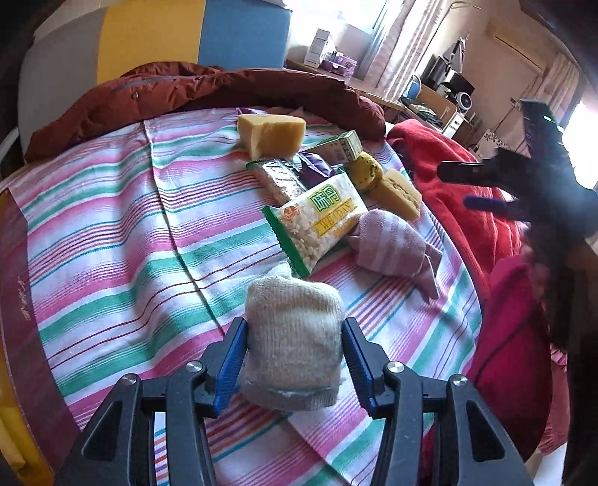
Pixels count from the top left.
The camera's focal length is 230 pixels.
Compare the depth of the surface at (191, 218) and the surface at (334, 374); which is closer to the camera?
the surface at (334, 374)

hey which is further back, the surface at (273, 120) or the surface at (125, 195)
the surface at (273, 120)

Okay, the surface at (117, 200) versus the surface at (445, 390): which one's closer to the camera?
the surface at (445, 390)

Along the viewing direction, how far away is the surface at (140, 222), in cm?
15.7 cm

Estimate, in the real 3D scene, the distance from the surface at (117, 200) to the surface at (273, 120). Report lengths in cm.
19.1 cm

